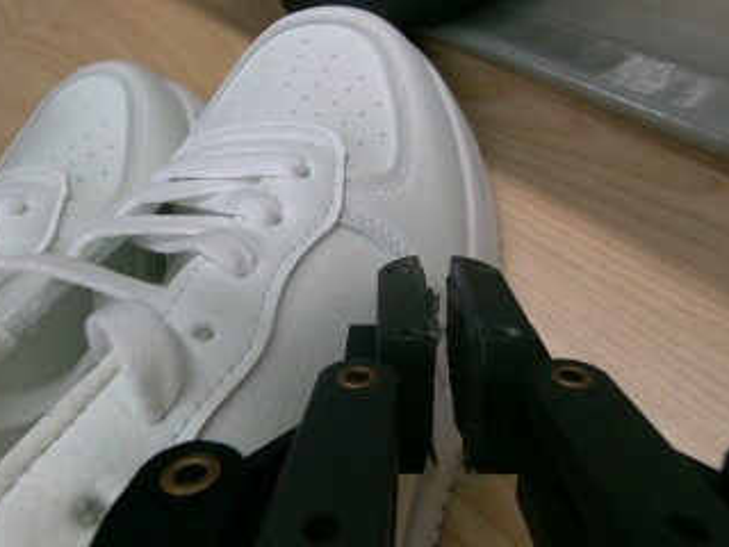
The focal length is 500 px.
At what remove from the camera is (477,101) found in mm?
199

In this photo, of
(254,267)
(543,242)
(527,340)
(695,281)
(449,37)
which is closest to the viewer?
(527,340)

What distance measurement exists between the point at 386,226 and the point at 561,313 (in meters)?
0.073

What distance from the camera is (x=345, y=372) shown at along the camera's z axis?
0.234 feet

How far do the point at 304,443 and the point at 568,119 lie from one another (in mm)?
165

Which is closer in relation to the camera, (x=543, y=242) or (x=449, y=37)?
(x=543, y=242)

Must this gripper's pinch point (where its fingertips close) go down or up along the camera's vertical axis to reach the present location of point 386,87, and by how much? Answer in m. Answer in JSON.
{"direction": "up", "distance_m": 0.059}

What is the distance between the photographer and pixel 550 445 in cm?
6.2

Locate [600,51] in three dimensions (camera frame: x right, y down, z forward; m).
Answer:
(0.089, -0.084, 0.180)

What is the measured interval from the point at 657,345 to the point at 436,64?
5.77 inches

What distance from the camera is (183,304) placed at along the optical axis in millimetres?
95

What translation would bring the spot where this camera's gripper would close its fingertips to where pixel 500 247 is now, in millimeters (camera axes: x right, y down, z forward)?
(31, -15, 56)

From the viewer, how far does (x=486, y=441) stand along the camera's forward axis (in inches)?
2.98

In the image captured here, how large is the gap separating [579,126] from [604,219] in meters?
0.041

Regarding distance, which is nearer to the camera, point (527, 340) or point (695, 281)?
point (527, 340)

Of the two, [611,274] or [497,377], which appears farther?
[611,274]

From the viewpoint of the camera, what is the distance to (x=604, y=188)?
163mm

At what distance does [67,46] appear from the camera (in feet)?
1.140

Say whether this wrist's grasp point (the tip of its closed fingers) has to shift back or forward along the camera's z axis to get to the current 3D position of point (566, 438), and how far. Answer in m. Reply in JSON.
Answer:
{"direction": "back", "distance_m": 0.054}

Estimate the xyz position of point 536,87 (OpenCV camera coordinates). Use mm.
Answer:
(68, -73, 191)

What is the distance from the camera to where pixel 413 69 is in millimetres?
149

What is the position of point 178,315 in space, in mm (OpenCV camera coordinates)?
(-33, 7, 90)

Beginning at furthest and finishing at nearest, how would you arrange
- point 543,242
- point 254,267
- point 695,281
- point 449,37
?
1. point 449,37
2. point 543,242
3. point 695,281
4. point 254,267

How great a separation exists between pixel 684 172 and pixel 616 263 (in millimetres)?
40

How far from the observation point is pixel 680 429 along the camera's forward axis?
0.126 meters

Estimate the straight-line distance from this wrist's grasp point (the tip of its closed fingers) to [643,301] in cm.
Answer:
7.5

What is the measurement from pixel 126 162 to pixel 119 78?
0.041 meters
